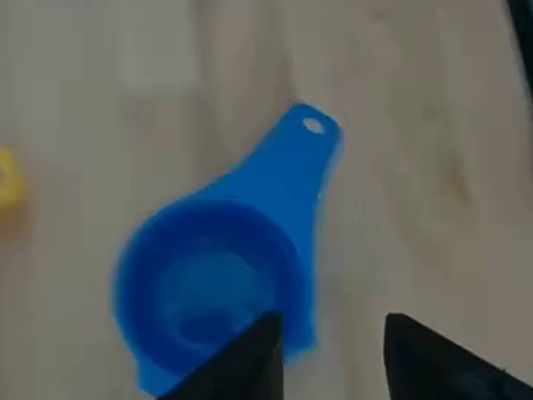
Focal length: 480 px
The separation between the fingertips and the mid blue cup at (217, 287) measures thirteen centimetres.
